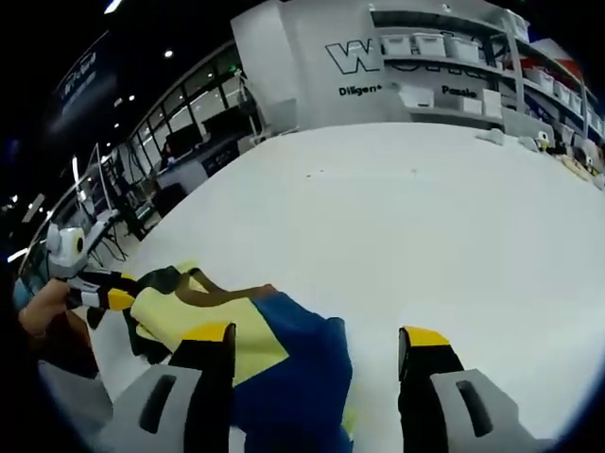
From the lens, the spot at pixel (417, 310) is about 158 mm away.
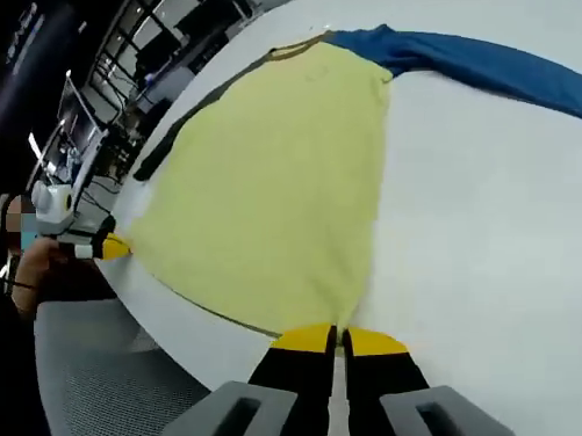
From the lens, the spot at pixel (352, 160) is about 183 mm away.
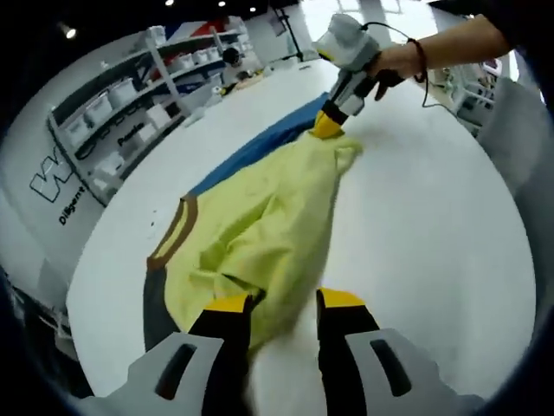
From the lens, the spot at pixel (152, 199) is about 354 mm away.
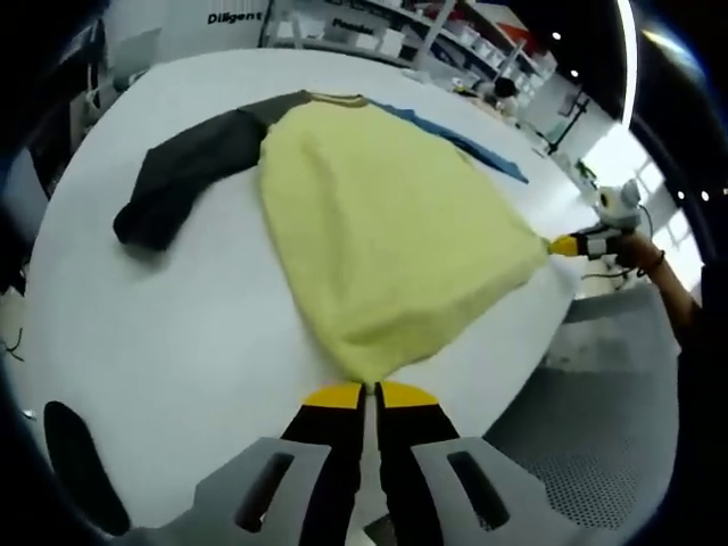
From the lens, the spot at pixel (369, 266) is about 176 mm away.
